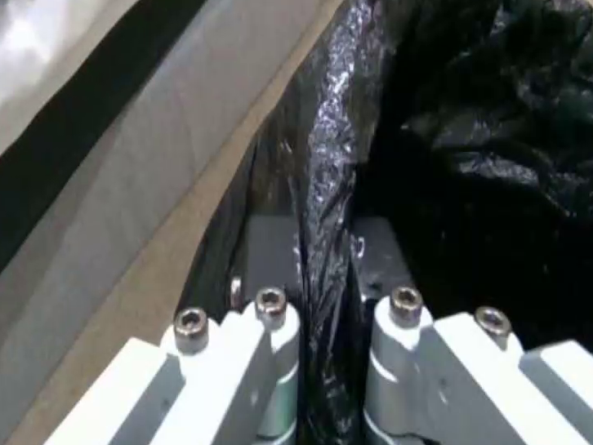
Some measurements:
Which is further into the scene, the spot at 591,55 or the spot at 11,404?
the spot at 11,404
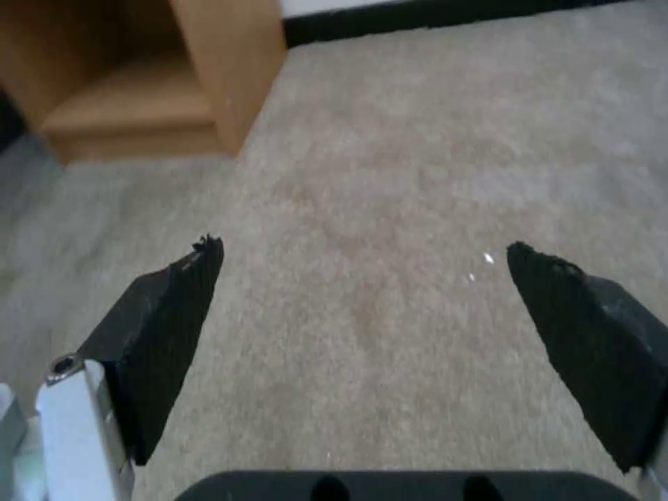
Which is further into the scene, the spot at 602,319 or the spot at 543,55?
the spot at 543,55
